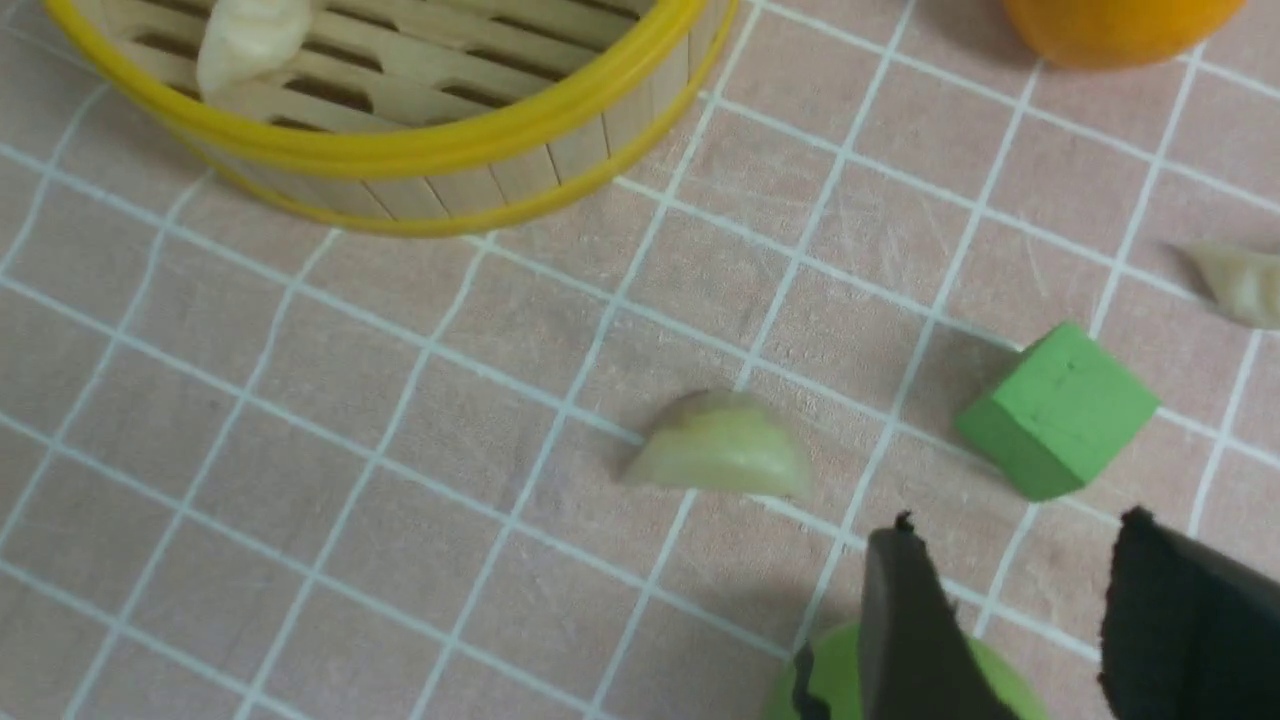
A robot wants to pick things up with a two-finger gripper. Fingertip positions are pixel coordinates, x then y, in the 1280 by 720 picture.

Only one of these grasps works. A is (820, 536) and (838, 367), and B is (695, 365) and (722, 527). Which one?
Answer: B

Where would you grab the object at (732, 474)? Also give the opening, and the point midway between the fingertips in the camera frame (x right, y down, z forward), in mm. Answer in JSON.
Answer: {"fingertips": [[714, 527], [727, 358]], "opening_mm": 54, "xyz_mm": [20, 20, 286]}

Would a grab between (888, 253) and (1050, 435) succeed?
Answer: No

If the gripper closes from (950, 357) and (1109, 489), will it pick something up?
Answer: Yes

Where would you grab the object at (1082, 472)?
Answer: [[920, 390], [1160, 442]]

